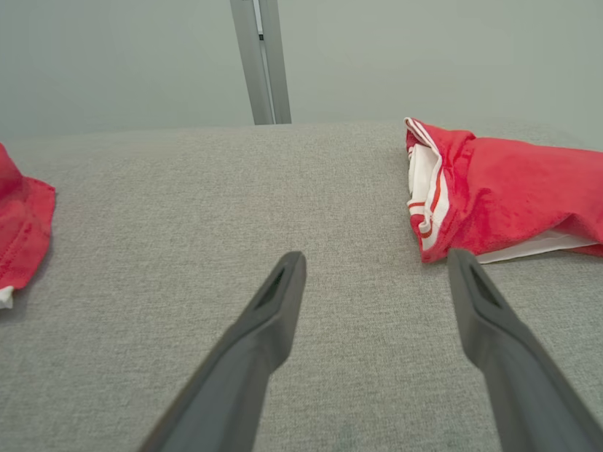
What's the distance to the folded red garment at (x=552, y=189) from the camera position? Tell me briefly. -> 8.7 inches from the camera.
Depth of the surface at (x=525, y=209) from the viewer? Tell me briefly. -> Its depth is about 8.3 inches.
Distance from camera: which is greater, the surface at (x=405, y=429) or the surface at (x=162, y=395)? Tell me briefly. -> It would be the surface at (x=162, y=395).
please estimate depth for the surface at (x=499, y=145)
Tell me briefly. -> 10.9 inches, roughly.
Tell me if the surface at (x=534, y=221) is beyond 6 inches from the camera. Write 1 for yes and 0 for no. -> 1
Which lies at the greater depth: the surface at (x=585, y=266) or the surface at (x=159, y=86)? Tell me briefly. -> Looks like the surface at (x=159, y=86).
From the folded red garment at (x=552, y=189), how far is the surface at (x=405, y=429)? Tell me briefly. -> The distance is about 7.3 inches.
Please give distance of the surface at (x=159, y=86) from the surface at (x=534, y=221). Tell me briefly. -> Straight line: 27.8 inches.
